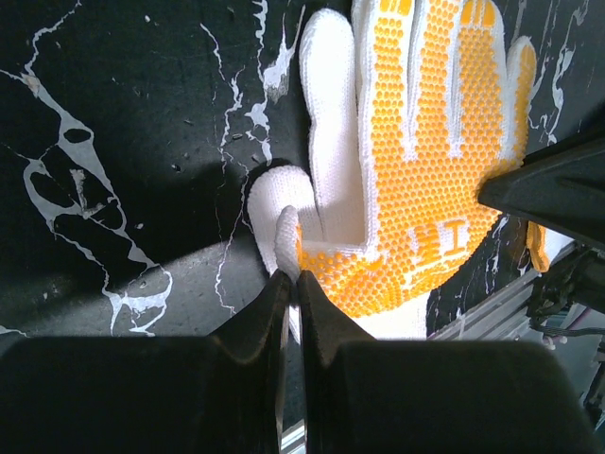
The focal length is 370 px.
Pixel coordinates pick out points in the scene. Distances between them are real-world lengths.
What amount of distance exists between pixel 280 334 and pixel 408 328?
0.17 m

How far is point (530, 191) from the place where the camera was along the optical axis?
185mm

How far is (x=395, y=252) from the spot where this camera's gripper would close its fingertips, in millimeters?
56

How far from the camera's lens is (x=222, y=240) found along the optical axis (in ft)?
0.53

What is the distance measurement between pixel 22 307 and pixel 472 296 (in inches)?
12.59

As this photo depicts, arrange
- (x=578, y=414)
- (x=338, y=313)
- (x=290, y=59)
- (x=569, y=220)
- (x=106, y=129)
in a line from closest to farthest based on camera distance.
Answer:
1. (x=578, y=414)
2. (x=338, y=313)
3. (x=106, y=129)
4. (x=290, y=59)
5. (x=569, y=220)

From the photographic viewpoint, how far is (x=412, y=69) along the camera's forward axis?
0.17 m

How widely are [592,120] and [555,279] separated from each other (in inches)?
6.77

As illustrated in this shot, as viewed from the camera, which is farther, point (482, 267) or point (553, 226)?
point (482, 267)

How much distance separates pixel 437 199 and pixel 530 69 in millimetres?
91

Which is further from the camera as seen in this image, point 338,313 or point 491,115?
point 491,115

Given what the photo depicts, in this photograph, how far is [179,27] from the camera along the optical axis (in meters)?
0.12

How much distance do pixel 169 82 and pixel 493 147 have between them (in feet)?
0.53

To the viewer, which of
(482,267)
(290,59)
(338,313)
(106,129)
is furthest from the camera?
(482,267)

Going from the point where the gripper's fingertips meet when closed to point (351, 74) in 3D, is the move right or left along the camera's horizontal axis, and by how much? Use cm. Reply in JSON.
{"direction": "right", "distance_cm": 2.5}

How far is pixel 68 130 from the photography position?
11.7 cm

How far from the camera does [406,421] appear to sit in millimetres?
29

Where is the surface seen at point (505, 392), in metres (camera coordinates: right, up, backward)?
(0.018, -0.014, -0.031)

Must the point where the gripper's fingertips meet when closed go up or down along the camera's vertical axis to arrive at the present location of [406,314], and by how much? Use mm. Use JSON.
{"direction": "down", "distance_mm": 33}

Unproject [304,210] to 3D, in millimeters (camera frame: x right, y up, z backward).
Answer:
(4, 9, -167)

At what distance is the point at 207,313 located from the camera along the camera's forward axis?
6.74 inches

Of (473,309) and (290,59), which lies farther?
(473,309)

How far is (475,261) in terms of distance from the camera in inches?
11.97

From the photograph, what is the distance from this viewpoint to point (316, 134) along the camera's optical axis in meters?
0.16

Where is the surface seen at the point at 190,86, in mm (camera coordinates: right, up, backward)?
(-38, 52, -133)

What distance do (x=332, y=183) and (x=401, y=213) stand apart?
0.04m

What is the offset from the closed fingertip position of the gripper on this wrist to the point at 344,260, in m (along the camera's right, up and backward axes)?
(0.023, 0.005, -0.016)
